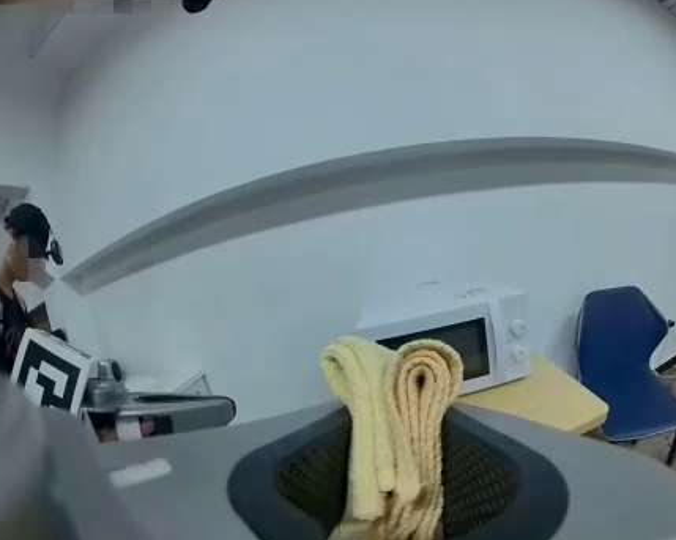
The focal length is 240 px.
The surface at [293, 210] is how far from the camera (centimetres)?
Roughly 102.1 cm.
Could you estimate how far the surface at [586, 424] is from the camera (centimetres)?
Roughly 25.6 cm.
I need to know: is the surface at [396, 202] nearer the camera than the surface at [369, 318] is? (yes/no)
No.
Ranking the surface at [325, 103] and the surface at [426, 298] by distance from the camera, which comes out farther?
The surface at [325, 103].
